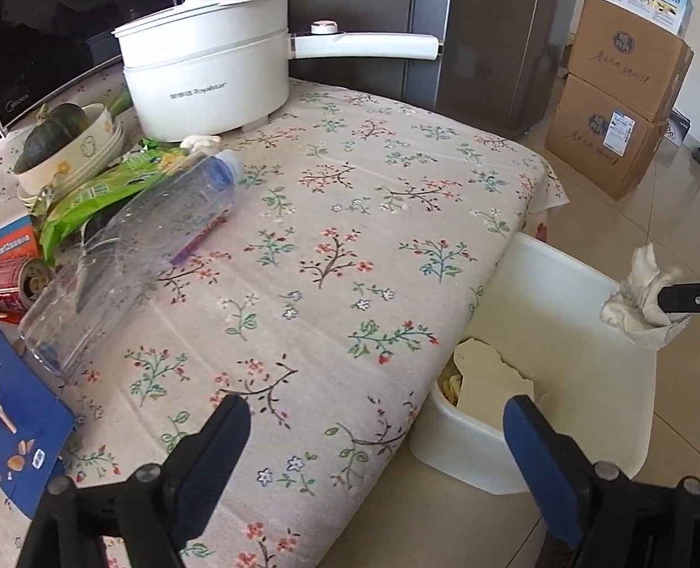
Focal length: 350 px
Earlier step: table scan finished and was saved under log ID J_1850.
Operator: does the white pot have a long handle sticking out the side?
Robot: Yes, it does
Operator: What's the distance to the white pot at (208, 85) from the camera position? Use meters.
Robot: approx. 0.320m
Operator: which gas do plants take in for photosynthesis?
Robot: Carbon dioxide
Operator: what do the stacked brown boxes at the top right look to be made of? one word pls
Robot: Cardboard
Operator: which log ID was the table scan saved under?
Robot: J_1850
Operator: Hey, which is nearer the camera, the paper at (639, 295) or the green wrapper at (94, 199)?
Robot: the paper
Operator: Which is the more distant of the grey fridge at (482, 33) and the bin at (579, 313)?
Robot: the grey fridge
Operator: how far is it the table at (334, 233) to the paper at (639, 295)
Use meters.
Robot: approx. 0.243m
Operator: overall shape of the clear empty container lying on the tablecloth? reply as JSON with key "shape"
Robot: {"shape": "cylindrical"}
